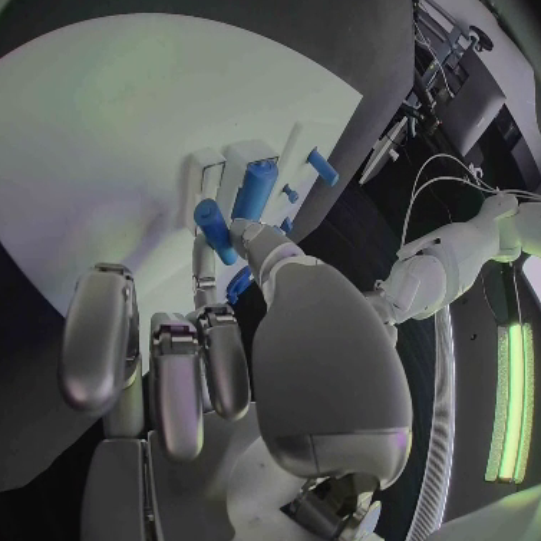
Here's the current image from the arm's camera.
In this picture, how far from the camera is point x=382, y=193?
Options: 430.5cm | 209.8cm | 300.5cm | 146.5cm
209.8cm
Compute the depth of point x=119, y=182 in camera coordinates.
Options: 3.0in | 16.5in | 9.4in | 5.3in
3.0in
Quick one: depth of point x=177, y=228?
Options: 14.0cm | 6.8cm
14.0cm
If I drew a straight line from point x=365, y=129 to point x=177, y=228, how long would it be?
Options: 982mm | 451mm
451mm
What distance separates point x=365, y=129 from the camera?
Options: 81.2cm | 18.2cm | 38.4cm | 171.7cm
38.4cm
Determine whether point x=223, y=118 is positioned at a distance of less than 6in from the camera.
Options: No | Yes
Yes
